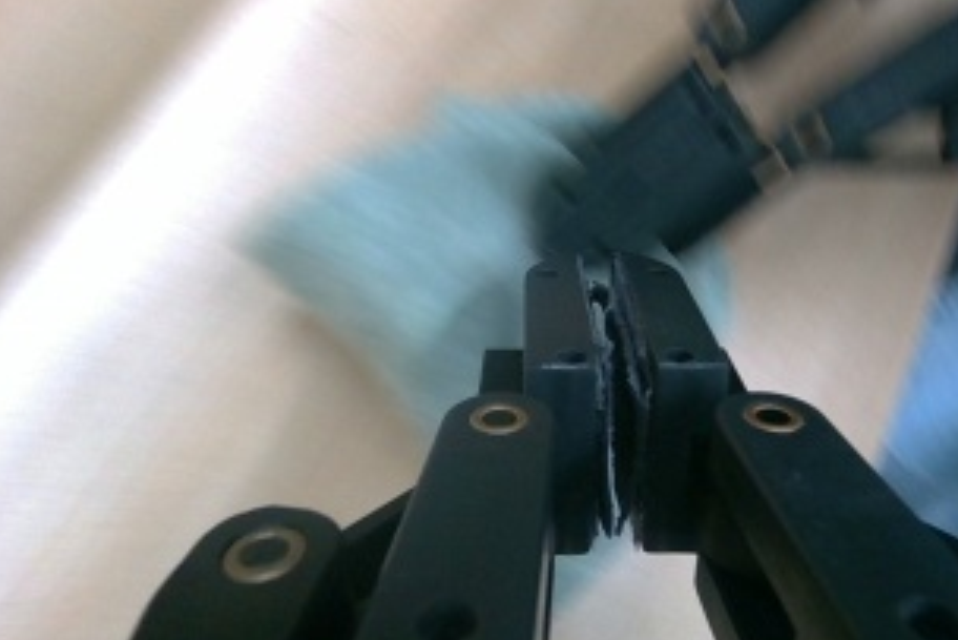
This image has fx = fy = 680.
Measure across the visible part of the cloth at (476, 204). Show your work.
Physical size: about 7.2 cm
Edges: (341, 335), (584, 101)
Size in pixels = sqrt((584 - 341)^2 + (335 - 101)^2) = 337 px
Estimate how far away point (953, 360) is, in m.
0.26
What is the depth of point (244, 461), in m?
0.12
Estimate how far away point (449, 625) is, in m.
0.05
